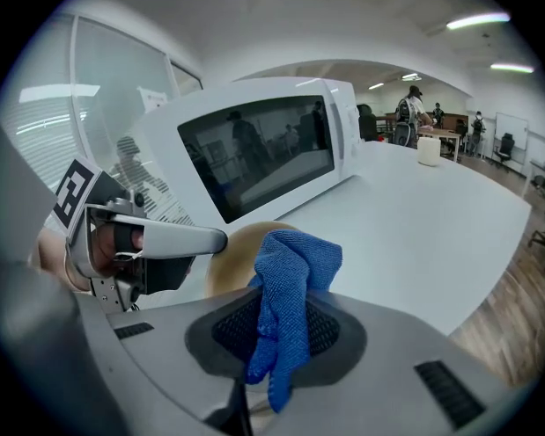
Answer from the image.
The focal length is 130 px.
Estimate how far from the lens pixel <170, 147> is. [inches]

5.4 in

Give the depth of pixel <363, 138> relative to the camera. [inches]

62.3 in

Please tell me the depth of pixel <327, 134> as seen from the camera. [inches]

9.5 in

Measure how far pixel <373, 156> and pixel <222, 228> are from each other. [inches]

25.3 in

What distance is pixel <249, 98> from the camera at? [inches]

6.2 in

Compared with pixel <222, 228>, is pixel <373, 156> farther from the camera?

yes

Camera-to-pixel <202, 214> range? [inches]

7.7 in

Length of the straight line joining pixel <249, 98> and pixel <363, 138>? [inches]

87.9 in

